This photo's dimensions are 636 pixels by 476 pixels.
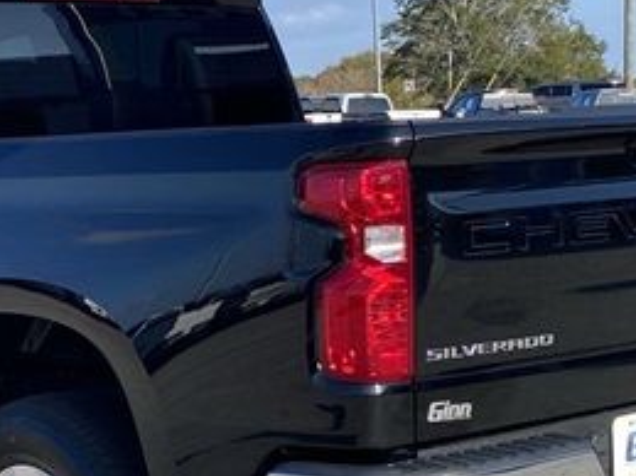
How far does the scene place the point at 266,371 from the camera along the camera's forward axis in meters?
3.41

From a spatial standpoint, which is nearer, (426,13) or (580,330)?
(580,330)

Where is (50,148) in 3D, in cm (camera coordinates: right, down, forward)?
(-68, -23, 385)

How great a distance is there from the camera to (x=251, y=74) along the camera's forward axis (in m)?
5.64

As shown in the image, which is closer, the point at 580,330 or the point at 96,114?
the point at 580,330

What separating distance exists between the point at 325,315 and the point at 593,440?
0.77m

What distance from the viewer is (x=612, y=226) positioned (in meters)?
3.72

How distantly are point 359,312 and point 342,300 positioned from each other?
0.15 feet

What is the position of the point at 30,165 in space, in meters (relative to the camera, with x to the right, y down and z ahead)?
(-0.73, -0.19, 3.87)

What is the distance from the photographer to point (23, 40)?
16.1ft

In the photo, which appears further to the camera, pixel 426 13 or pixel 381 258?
pixel 426 13

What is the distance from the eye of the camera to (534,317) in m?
3.57

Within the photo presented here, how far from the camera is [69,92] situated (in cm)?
498

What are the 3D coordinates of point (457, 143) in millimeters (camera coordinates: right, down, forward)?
(300, -205, 3388)

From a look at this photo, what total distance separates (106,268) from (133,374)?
26 cm

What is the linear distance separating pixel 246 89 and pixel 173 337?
7.25 feet

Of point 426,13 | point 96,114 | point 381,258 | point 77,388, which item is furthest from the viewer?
point 426,13

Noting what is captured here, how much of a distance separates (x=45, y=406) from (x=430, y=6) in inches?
3083

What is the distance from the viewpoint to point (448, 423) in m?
3.43

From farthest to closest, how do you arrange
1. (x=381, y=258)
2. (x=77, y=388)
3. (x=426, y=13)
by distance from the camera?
1. (x=426, y=13)
2. (x=77, y=388)
3. (x=381, y=258)

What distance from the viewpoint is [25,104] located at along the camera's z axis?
4869 millimetres

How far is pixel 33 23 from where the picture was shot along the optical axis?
494cm

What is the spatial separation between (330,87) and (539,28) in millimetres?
15291
